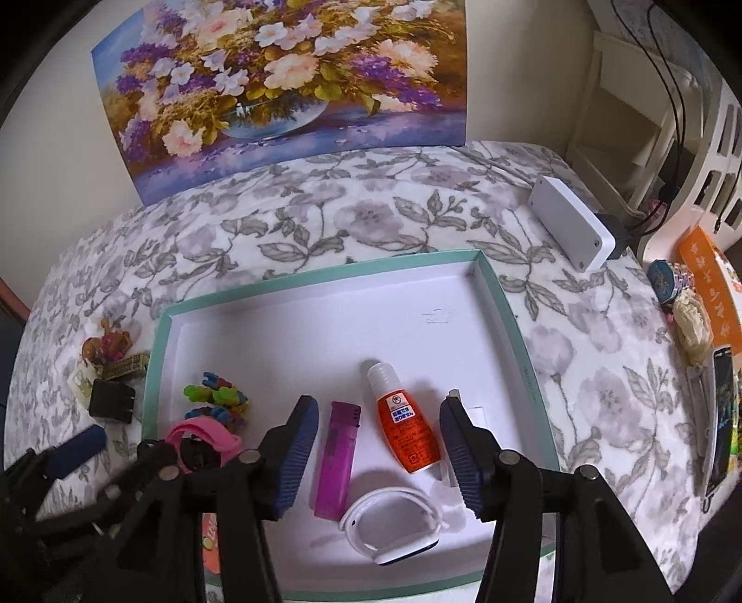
Let me check the distance from the tray at (502, 301) to the flowered bedspread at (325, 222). Use centimeters. Answer in JSON.
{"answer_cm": 19.6}
Let me check the distance from the white wristband at (393, 524) to the purple lighter at (336, 460). Use centimeters. Answer in JSON.
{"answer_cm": 5.8}
width check, the orange bottle vs 1.1 centimeters: is it wider
Answer in JSON.
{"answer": true}
Which object lies further away from the lens, the flowered bedspread or the purple lighter? Answer in JSON.
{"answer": "flowered bedspread"}
Does the tray or the orange bottle sit farther from the camera? Answer in JSON.
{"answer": "tray"}
